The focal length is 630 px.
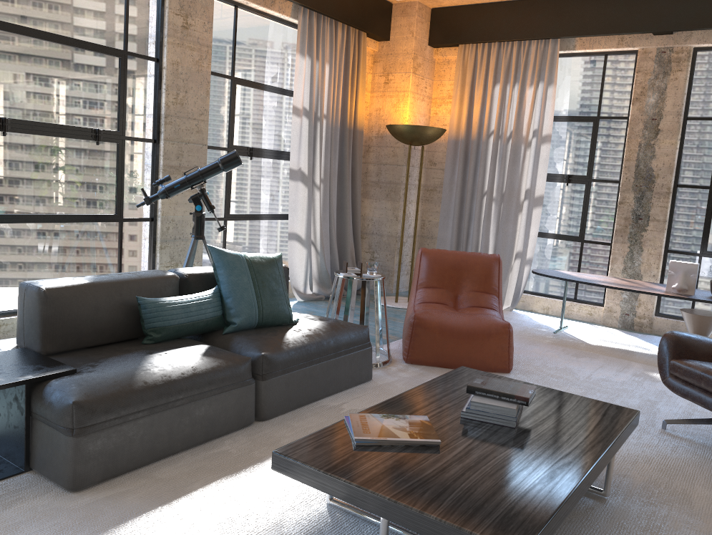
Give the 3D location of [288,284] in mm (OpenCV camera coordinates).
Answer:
(-439, 111, 4100)

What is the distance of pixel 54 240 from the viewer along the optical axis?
4489 mm

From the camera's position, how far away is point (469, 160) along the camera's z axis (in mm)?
7040

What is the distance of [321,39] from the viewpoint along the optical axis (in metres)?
6.22

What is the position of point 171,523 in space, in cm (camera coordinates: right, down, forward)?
(-66, 91, 226)

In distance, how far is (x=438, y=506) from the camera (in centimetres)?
190

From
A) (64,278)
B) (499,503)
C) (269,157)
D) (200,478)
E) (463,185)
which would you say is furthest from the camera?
(463,185)

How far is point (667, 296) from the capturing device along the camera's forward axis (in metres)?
5.10

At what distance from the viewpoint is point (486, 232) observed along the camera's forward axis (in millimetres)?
6777

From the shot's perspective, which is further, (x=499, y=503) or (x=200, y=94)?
(x=200, y=94)

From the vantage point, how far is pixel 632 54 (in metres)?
6.16

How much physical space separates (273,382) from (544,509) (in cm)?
167

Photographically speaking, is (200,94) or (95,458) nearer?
(95,458)

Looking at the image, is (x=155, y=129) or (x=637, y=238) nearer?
(x=155, y=129)

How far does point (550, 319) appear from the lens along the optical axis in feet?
21.2

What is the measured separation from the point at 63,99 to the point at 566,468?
3.98 meters

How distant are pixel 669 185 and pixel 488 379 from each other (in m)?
4.15

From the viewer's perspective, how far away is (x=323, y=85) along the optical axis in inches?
246

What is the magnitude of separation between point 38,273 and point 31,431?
85.9 inches

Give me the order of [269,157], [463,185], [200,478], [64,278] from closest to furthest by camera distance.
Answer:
1. [200,478]
2. [64,278]
3. [269,157]
4. [463,185]

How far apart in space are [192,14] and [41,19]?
4.06 feet

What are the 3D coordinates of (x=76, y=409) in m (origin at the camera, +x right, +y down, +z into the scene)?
(-1.06, 0.53, 2.40)

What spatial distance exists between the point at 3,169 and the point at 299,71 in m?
2.85
